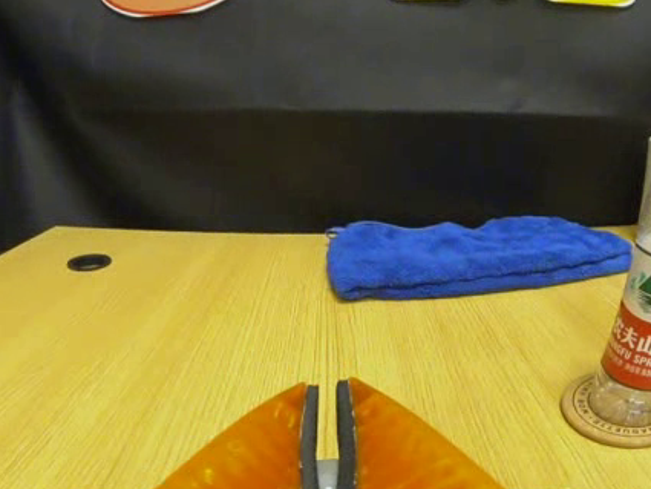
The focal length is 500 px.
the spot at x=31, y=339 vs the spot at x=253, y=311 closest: the spot at x=31, y=339
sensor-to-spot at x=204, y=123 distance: 61.8cm
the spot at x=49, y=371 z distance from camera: 30.4cm
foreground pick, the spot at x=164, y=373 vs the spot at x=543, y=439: the spot at x=543, y=439
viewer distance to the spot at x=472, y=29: 53.3cm
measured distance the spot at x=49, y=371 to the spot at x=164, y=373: 8.7cm
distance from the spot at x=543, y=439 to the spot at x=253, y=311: 26.7cm
